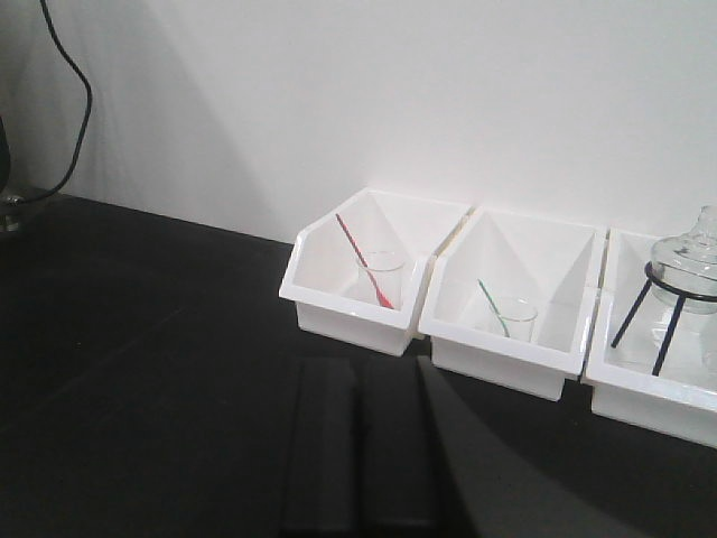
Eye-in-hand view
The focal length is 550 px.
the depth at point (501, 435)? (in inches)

19.5 inches

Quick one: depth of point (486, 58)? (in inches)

25.0 inches

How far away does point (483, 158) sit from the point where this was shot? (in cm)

68.3 centimeters

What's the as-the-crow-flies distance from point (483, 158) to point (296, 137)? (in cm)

26.5 centimeters

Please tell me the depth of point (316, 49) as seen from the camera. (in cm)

71.7 centimeters

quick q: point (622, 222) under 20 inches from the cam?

No

